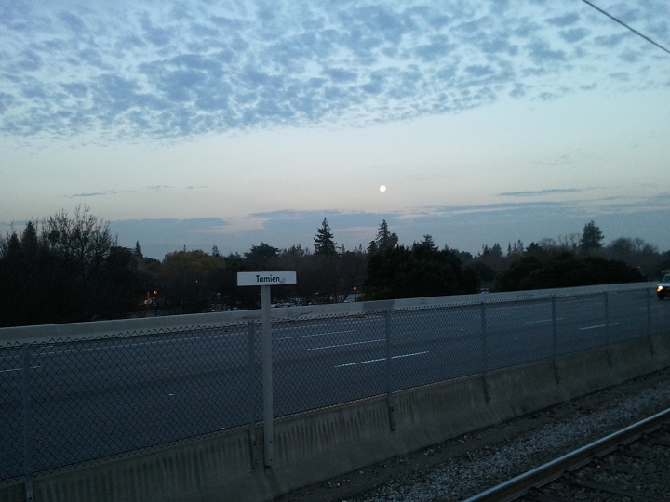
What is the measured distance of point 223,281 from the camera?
37.1 metres

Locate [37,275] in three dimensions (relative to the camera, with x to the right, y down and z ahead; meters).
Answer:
(-14.10, 1.17, 30.62)

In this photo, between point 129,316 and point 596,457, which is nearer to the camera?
point 596,457

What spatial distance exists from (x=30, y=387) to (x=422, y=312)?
6623 millimetres

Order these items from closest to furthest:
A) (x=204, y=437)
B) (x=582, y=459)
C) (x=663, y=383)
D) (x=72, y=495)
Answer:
(x=72, y=495) < (x=204, y=437) < (x=582, y=459) < (x=663, y=383)

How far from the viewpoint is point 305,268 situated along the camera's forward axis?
45.1 m

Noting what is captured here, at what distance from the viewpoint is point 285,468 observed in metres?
7.33

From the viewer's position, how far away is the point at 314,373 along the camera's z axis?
11.1 meters

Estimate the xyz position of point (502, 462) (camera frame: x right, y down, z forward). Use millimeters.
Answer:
(2238, 2821, 8602)

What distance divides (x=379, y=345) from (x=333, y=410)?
245 inches

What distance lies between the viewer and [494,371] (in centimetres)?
1110

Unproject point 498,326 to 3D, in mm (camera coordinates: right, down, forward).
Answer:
(3858, 1792, 15250)

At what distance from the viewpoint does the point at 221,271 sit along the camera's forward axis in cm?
3872

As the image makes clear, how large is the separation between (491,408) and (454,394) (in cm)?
108

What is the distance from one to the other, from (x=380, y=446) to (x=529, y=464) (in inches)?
77.4

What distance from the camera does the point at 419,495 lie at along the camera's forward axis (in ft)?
23.9

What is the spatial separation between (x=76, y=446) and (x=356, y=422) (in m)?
3.42

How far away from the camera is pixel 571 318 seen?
1831 centimetres

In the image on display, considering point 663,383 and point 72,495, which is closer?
point 72,495

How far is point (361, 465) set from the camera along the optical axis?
817cm

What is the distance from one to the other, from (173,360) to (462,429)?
4489mm

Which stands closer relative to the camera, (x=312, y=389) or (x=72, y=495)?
(x=72, y=495)

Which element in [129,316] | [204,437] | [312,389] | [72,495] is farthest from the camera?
[129,316]
